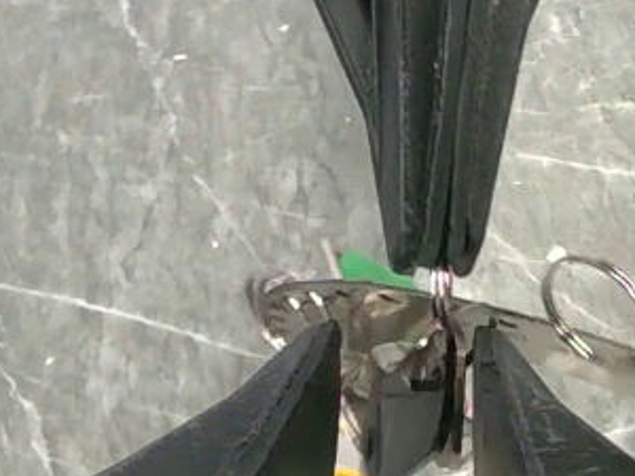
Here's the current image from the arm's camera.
Question: Tell me the distance between the camera and the spot at column 286, row 474. Use cm. Roughly is fine.
Answer: 10 centimetres

Question: Tell me the distance between the camera and the spot at column 252, row 13. Use cm. Roughly is fine.
Answer: 55 centimetres

Question: Tell me the distance between the camera and the spot at column 92, row 45. Use cm. Roughly is fine.
Answer: 59 centimetres

Question: Tell me the distance between the camera and the spot at column 449, row 30. Use cm. Roughly is fine.
Answer: 12 centimetres

Question: Tell me the distance between the camera and the spot at column 566, row 83. Use cm. Roughly is fine.
Answer: 45 centimetres

Question: Tell me the distance between the camera and the spot at column 153, row 100. Use cm. Roughly is fine.
Answer: 55 centimetres

Question: Straight-line distance, the spot at column 92, row 45 to the spot at column 566, row 83 (cm)? Roughly is fine.
Answer: 30 centimetres

